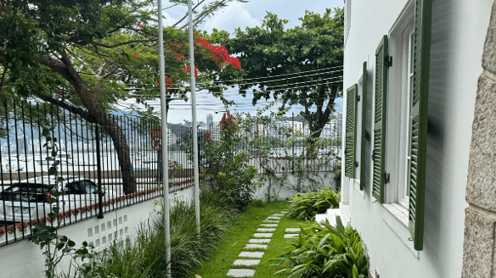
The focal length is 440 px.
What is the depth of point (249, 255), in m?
7.127
